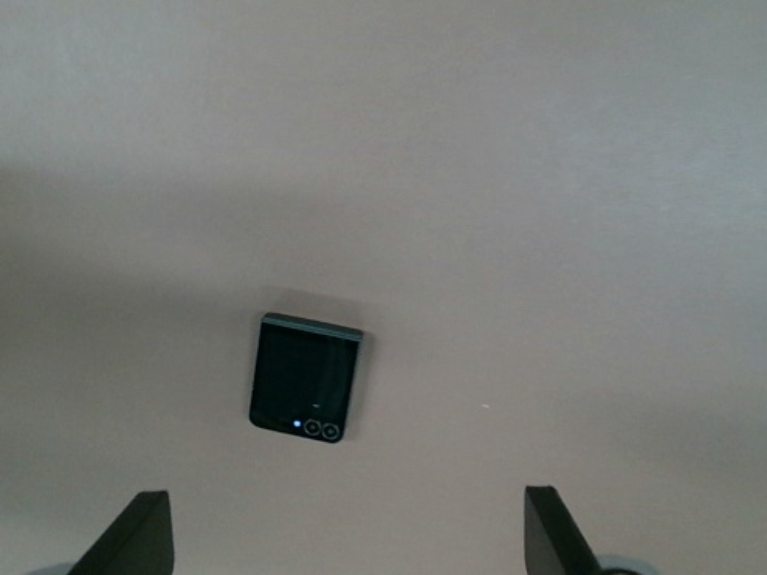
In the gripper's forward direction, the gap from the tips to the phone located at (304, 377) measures 26 cm.
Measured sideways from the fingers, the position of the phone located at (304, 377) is 5 cm left.
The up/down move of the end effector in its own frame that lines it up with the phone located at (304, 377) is 4 cm down.
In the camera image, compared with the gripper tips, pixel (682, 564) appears lower.
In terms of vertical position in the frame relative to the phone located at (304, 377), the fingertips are further down.
